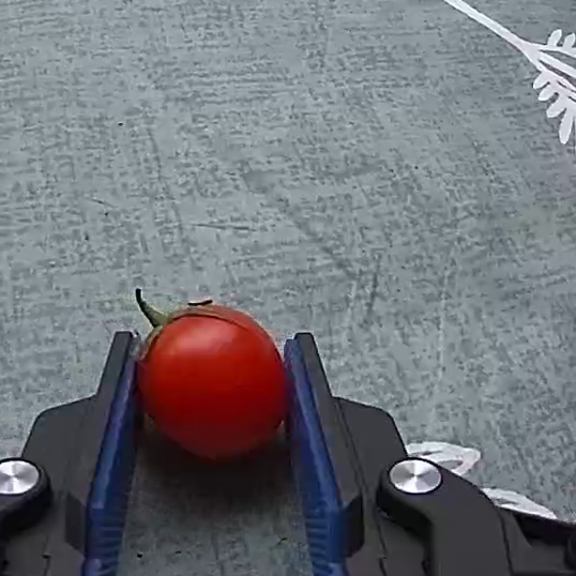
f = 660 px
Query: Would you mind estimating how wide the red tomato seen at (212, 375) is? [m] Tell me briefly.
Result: The width across the red tomato seen at (212, 375) works out to 0.025m.
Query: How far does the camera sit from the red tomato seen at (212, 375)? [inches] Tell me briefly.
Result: The distance between the lens and the red tomato seen at (212, 375) is 4.1in.
